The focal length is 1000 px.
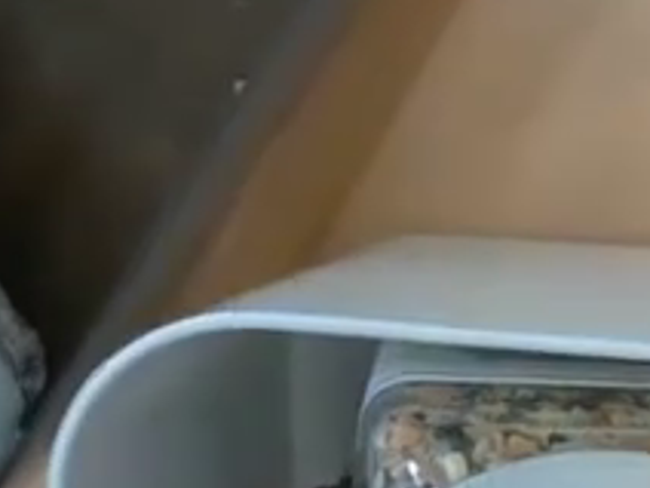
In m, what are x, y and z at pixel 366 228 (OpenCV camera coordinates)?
(0.008, -0.003, 0.181)

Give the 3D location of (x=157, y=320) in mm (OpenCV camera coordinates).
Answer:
(-31, 15, 193)

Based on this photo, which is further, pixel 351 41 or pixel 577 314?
pixel 351 41

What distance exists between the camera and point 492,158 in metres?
0.174

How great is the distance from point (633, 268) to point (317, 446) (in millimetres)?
76

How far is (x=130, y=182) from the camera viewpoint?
187 millimetres

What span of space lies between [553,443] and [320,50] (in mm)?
104

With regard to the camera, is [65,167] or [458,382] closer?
[458,382]

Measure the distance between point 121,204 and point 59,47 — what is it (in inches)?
1.12

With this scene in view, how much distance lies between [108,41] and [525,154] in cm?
7.5

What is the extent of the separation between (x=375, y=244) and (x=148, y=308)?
4.6 centimetres

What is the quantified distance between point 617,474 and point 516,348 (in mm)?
24

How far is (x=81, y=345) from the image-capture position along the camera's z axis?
0.196 metres

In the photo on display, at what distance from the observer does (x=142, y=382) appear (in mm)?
121

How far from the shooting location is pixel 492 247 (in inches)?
6.36

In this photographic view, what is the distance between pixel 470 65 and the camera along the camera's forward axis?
6.75 inches

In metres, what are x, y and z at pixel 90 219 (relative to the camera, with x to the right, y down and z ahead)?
(-0.042, -0.004, 0.191)

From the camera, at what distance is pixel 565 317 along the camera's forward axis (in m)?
0.104

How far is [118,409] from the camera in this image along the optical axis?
0.387 feet

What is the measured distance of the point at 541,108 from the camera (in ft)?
0.558

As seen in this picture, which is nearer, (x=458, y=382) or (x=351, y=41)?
(x=458, y=382)
